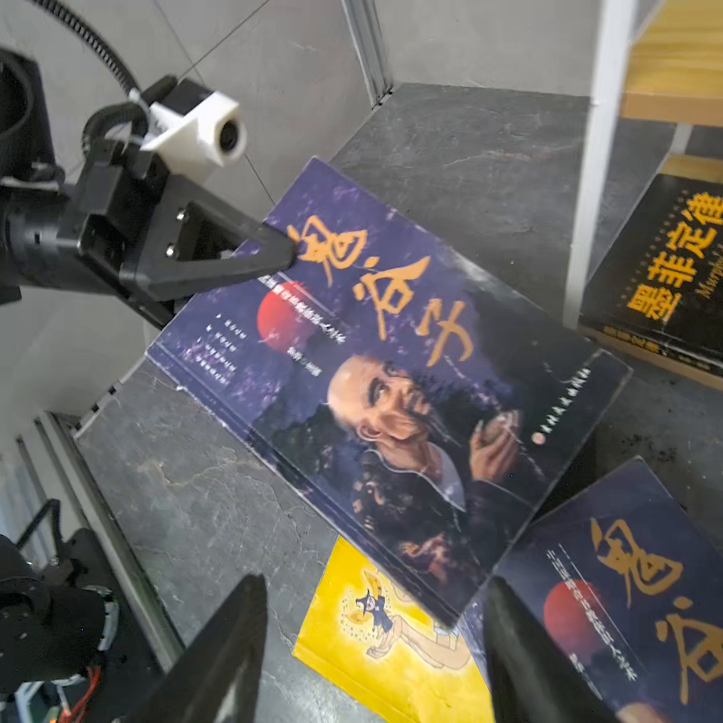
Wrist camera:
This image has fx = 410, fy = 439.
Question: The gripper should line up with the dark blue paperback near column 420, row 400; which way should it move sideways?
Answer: Right.

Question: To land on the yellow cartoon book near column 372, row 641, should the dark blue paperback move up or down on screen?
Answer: Down.

